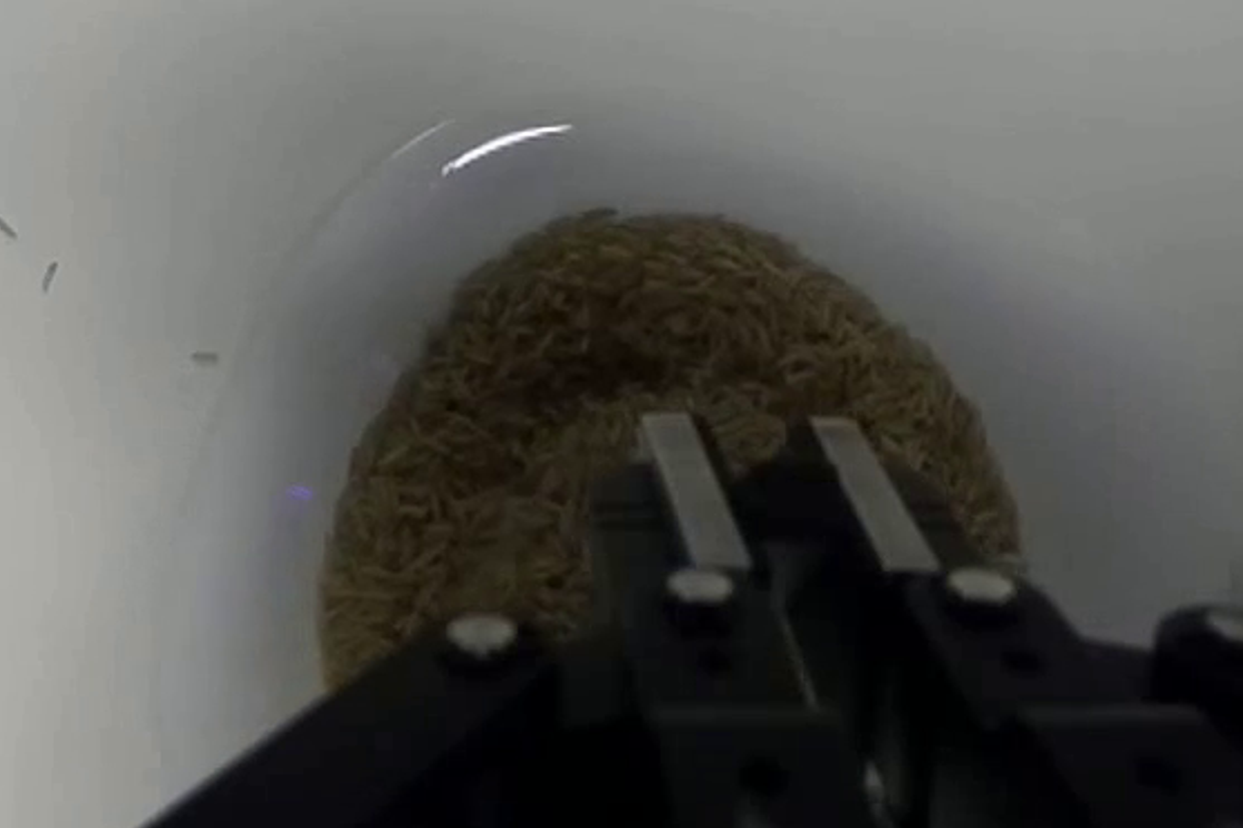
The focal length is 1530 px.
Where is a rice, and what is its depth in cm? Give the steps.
Pixel: (447, 503)
Edge pixels: (348, 470), (940, 360)
Size in pixels = sqrt((940 - 348)^2 + (470 - 360)^2) = 602 px
True size: about 13.6 cm
Depth = focal length * true size / size in pixels = 1530 * 13.6 / 602 = 34.6 cm
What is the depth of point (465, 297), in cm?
35.8
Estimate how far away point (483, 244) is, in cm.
38.6
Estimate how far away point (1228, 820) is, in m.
0.093
